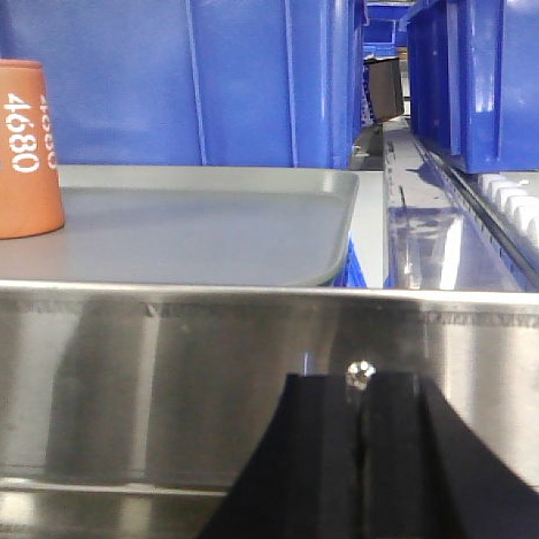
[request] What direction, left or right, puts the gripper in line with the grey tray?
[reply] Left.
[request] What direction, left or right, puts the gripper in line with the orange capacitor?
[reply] Left.
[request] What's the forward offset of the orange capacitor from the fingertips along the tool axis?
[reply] 6.6 inches.
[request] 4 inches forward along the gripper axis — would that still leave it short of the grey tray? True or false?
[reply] True.
